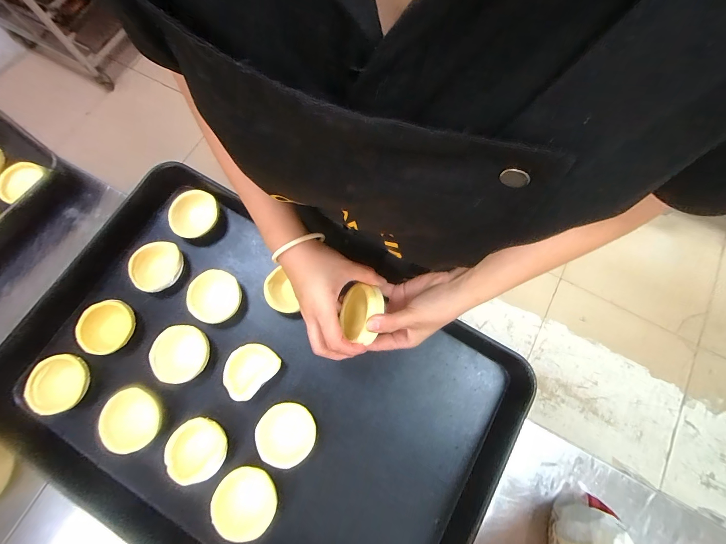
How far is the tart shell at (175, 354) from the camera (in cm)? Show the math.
Edge pixels: (148, 354), (209, 354)
Actual size ~ 8.0 cm
Size in the image = 209 - 148 = 61 px
Focal length ~ 320 px
Depth = focal length * actual size / size in the image = 320 * 8.0 / 61 = 42.0 cm
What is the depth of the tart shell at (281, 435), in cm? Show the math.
Edge pixels: (285, 402), (285, 469)
Actual size ~ 8.4 cm
Size in the image = 469 - 402 = 67 px
Depth = focal length * actual size / size in the image = 320 * 8.4 / 67 = 40.1 cm
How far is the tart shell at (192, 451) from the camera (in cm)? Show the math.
Edge pixels: (195, 417), (195, 484)
Actual size ~ 8.2 cm
Size in the image = 484 - 417 = 67 px
Depth = focal length * actual size / size in the image = 320 * 8.2 / 67 = 39.2 cm
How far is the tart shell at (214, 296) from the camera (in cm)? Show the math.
Edge pixels: (186, 296), (242, 296)
Actual size ~ 7.8 cm
Size in the image = 242 - 186 = 56 px
Depth = focal length * actual size / size in the image = 320 * 7.8 / 56 = 44.6 cm
